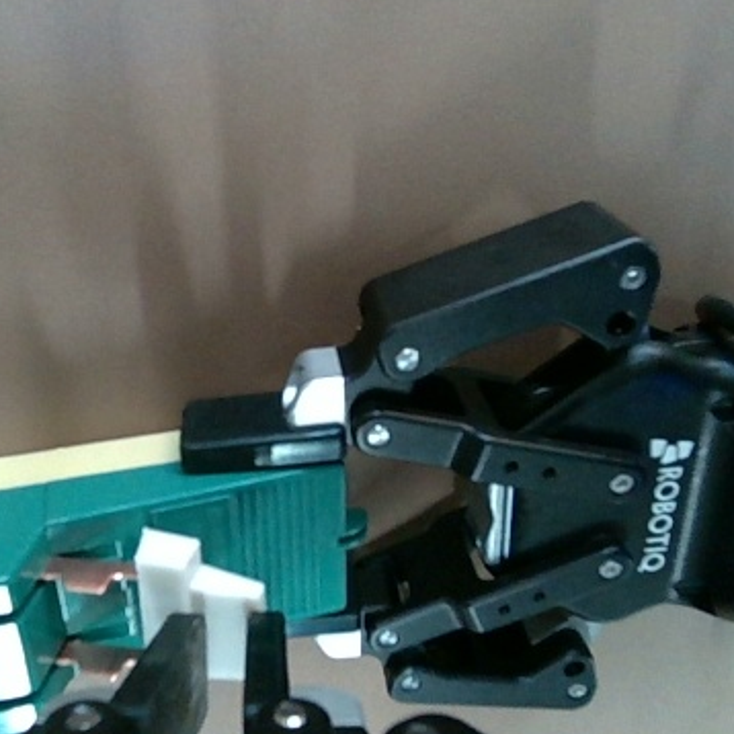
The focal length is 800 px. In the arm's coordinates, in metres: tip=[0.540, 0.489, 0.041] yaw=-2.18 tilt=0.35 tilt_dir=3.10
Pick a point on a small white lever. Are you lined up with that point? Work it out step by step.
Small white lever: at (195, 579)
Going straight down, the gripper lands at: (214, 667)
Error right in the image ≈ -0.003 m
Error up in the image ≈ 0.022 m
Image right, in the arm's axes = (cos(yaw), sin(yaw)) = (cos(-2.18), sin(-2.18)) = (-0.572, -0.820)
Image up, in the arm's axes = (-sin(yaw), cos(yaw)) = (0.820, -0.572)
Move = error right × image right + error up × image up = -0.003 × (-0.572, -0.820) + 0.022 × (0.820, -0.572) = (0.020, -0.010) m
Goal = tip + move = (0.540, 0.489) + (0.020, -0.010) = (0.560, 0.479) m
Length of the move = √(0.020² + (-0.010)²) = 0.022 m
Lined up (within 0.02 m)? 0.022 ≥ 0.02, so no
